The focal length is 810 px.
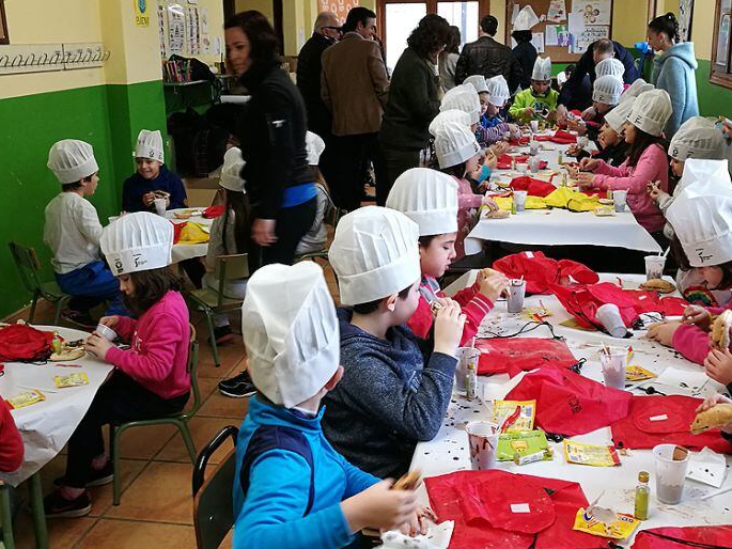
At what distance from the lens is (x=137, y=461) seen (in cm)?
377

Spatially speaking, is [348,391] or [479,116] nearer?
[348,391]

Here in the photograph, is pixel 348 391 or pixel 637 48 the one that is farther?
pixel 637 48

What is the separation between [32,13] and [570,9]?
39.7ft

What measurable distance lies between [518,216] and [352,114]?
9.04ft

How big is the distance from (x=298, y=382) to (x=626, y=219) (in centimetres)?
327

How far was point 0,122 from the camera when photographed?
17.6 ft

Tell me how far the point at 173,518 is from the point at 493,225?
226 centimetres

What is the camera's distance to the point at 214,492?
190 cm

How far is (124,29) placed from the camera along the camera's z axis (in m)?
6.60

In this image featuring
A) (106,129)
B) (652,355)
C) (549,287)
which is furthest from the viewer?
(106,129)

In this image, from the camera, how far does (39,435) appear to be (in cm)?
268

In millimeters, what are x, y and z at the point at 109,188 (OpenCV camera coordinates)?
(-2124, -714, 6790)

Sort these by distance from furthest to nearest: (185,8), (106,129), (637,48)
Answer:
(637,48) > (185,8) > (106,129)

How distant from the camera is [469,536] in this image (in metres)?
1.68

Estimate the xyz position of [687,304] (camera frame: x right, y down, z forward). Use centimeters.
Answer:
(124, 12, 311)

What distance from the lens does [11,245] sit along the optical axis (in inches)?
181

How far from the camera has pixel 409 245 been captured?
7.59 feet

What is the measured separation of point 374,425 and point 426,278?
1.00m

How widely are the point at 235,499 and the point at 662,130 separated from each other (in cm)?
427

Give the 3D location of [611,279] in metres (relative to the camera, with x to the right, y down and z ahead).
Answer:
(1.07, 0.02, 3.52)

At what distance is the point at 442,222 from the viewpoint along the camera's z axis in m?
3.14

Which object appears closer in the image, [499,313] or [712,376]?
[712,376]
